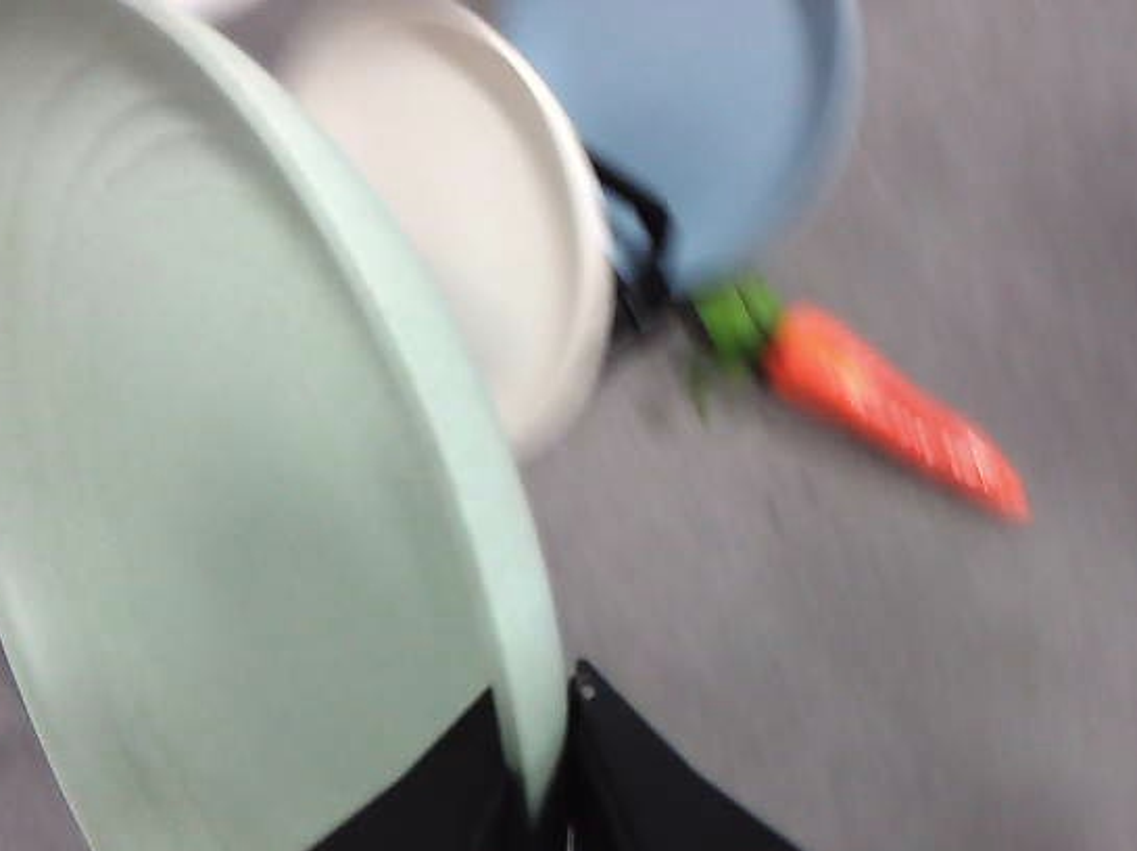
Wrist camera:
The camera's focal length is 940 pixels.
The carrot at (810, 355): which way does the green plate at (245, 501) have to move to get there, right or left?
Right.

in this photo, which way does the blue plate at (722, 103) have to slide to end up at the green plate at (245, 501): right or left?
Left.

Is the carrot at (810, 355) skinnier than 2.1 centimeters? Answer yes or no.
No.

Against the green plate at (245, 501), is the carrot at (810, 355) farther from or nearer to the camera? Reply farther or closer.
Farther.

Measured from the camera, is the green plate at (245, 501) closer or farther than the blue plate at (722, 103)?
Closer.

